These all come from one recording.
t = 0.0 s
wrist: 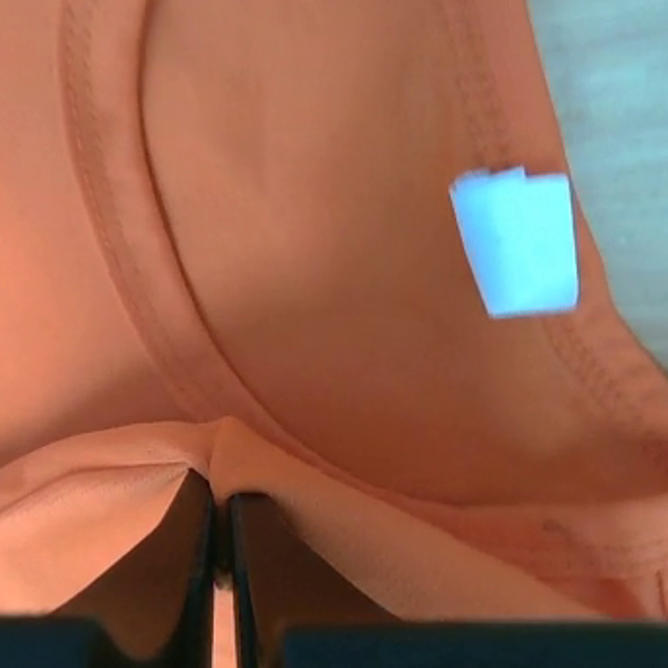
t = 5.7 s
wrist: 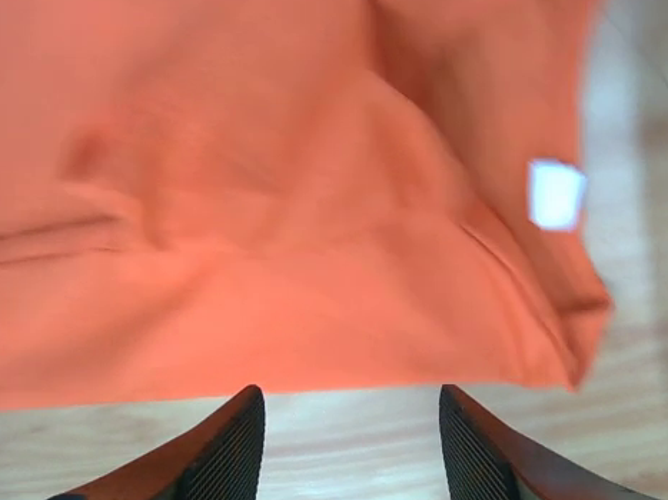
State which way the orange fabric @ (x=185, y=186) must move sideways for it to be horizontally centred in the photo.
right

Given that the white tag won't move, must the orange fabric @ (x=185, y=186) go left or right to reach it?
right

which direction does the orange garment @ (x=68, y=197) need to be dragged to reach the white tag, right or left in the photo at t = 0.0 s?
right

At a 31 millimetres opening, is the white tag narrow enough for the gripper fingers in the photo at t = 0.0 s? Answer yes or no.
yes

